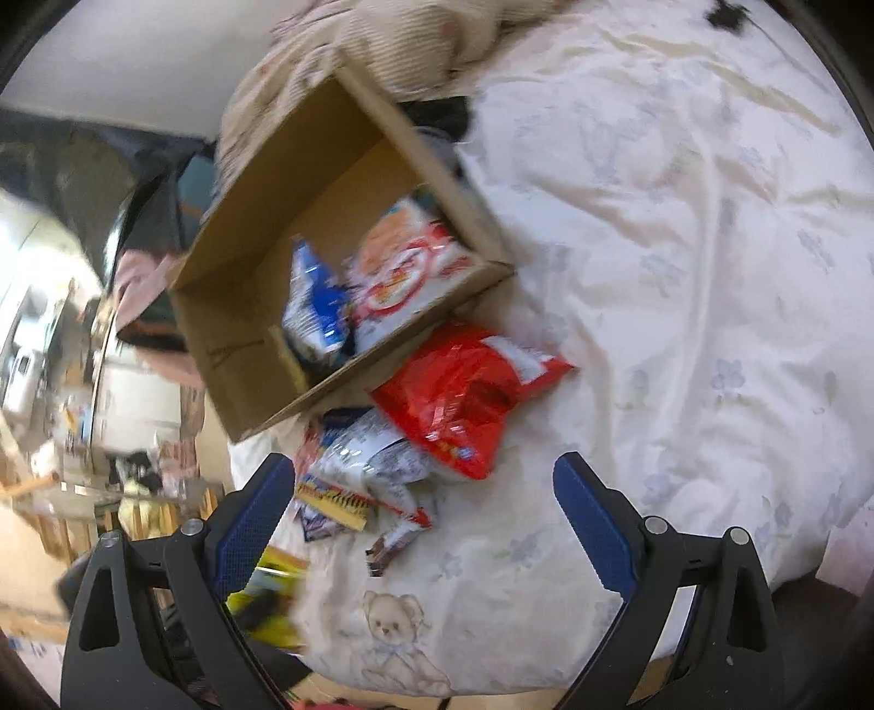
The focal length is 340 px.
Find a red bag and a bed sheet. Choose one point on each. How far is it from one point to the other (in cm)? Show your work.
Red bag: at (450, 397), depth ≈ 18.0 cm
Bed sheet: at (675, 176), depth ≈ 14.7 cm
Gap in the image plane ≈ 20.4 cm
Depth gap = 18.0 − 14.7 = 3.3 cm
Straight-line distance = √(gap in the image plane² + depth gap²) = √(20.4² + 3.3²) = 20.7 cm
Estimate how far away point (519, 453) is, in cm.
20.3
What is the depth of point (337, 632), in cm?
25.2
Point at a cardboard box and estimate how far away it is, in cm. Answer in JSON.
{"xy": [344, 154], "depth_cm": 25.7}
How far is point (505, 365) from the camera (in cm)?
17.8
